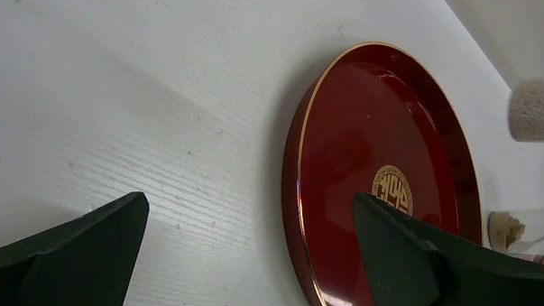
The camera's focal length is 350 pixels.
The sideways correction needed to align the end effector with the red tray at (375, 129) is 11.9 cm right.
The red tray lies ahead of the gripper tips, along the gripper axis, by 16.0 cm.
